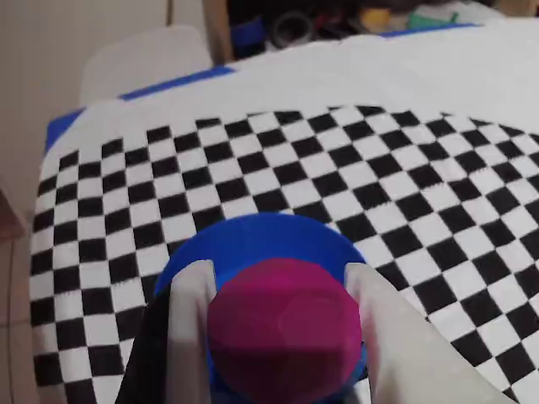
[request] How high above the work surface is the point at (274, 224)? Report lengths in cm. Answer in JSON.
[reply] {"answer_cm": 3.1}
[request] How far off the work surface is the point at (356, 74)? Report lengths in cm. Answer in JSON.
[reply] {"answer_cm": 0.0}
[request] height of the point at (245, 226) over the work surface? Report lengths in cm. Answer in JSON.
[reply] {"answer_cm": 3.1}
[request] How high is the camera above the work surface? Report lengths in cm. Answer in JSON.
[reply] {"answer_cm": 21.4}
